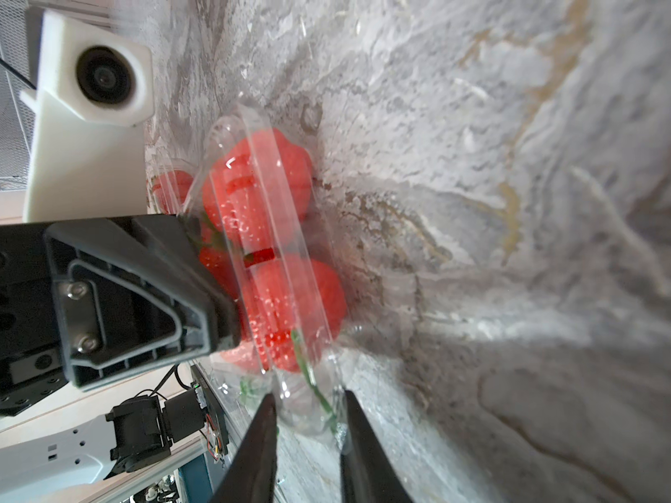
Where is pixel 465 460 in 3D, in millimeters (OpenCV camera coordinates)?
(38, 57, 87)

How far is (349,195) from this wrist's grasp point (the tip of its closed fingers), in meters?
0.070

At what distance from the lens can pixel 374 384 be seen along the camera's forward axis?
113 mm

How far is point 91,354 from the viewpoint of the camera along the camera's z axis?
0.357 feet

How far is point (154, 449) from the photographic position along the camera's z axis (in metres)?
0.383

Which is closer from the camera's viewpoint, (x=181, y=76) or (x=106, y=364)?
(x=106, y=364)

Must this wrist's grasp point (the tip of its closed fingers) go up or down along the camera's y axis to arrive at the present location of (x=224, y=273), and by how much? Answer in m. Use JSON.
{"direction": "up", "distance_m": 0.042}

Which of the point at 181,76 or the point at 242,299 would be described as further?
the point at 181,76

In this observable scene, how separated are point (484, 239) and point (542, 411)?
38 millimetres

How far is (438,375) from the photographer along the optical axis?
3.46 inches

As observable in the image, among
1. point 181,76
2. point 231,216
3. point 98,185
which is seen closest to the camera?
point 231,216

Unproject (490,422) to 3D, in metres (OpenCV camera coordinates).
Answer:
(0.040, 0.042, 0.078)

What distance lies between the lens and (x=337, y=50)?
9.1 cm

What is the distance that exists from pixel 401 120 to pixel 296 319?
0.064 m

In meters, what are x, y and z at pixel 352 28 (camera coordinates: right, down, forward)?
(0.005, -0.063, 0.085)

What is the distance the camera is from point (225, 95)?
0.168 meters

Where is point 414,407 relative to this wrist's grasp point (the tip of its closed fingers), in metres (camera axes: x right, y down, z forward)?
(0.034, 0.000, 0.003)

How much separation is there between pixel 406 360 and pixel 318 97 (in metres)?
0.092

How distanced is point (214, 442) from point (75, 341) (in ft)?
1.352

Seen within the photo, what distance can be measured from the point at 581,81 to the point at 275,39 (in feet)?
0.357

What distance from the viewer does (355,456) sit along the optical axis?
72 millimetres

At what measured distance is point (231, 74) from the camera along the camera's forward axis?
0.510 ft

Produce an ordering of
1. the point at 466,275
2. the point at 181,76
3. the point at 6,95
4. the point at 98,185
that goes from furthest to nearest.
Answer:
the point at 6,95 > the point at 181,76 > the point at 98,185 > the point at 466,275

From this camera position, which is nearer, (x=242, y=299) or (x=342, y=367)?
(x=242, y=299)

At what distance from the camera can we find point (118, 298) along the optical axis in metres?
0.114

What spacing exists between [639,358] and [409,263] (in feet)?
0.156

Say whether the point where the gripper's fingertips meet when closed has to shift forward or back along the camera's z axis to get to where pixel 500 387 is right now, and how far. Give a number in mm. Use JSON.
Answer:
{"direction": "back", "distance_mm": 22}
